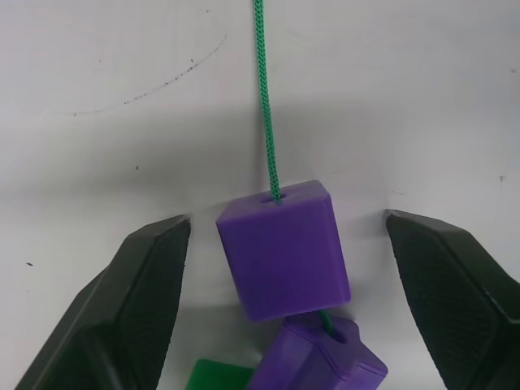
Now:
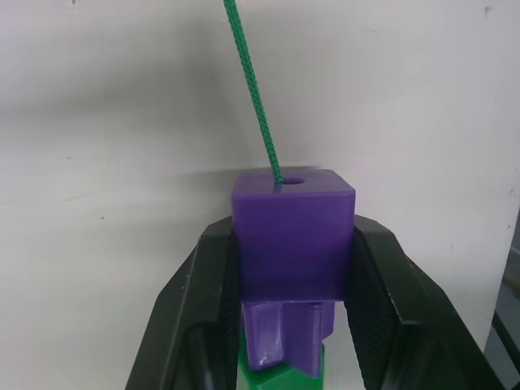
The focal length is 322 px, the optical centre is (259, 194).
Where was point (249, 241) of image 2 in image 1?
moved
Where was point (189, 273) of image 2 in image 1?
on the gripper
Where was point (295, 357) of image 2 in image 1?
out of view
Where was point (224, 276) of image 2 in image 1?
on the gripper
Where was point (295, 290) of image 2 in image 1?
moved
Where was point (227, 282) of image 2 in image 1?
on the gripper
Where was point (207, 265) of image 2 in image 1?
on the gripper
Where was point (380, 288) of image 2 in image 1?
on the gripper
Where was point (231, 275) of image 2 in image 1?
on the gripper
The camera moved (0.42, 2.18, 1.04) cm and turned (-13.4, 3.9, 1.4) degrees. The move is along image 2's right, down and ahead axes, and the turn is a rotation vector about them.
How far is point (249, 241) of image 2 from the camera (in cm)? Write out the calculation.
Same point in image 1: it moved, so can't triangulate
Estimated depth ≈ 7.8 cm
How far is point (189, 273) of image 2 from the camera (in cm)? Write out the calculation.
Same point in image 1: it moves with the camera, so can't triangulate
Estimated depth ≈ 6.7 cm
